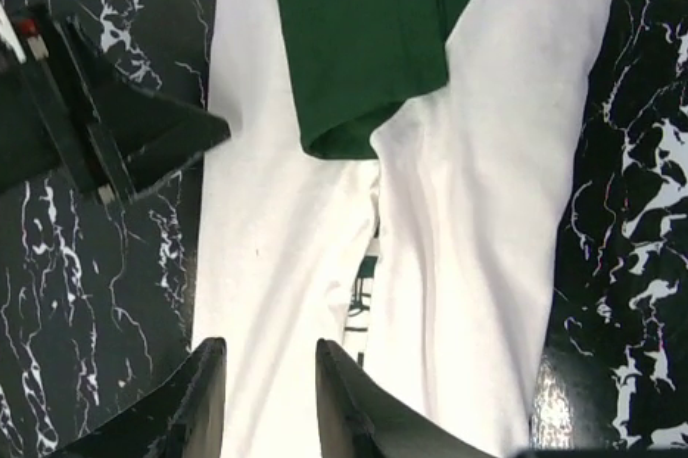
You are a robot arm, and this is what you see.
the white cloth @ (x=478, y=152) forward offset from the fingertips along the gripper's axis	17.1 cm
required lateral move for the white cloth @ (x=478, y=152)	right
